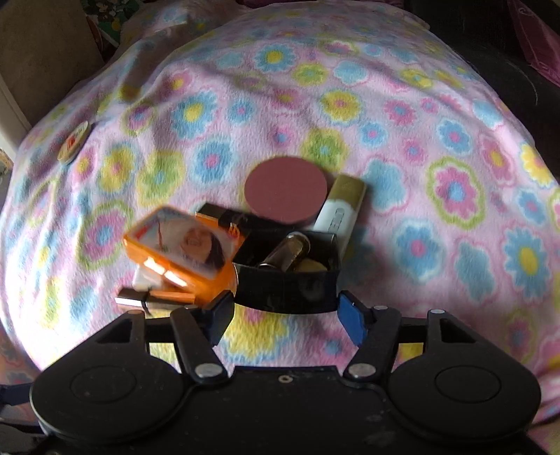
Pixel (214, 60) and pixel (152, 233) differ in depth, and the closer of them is pixel (152, 233).
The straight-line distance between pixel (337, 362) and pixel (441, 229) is 14.6 cm.
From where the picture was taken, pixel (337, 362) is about 15.2 cm away.
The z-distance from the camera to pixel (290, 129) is 26.5 cm.
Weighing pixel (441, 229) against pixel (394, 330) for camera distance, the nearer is pixel (394, 330).
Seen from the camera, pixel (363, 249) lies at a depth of 20.9 cm.
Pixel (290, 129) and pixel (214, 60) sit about 20.1 cm from each other.
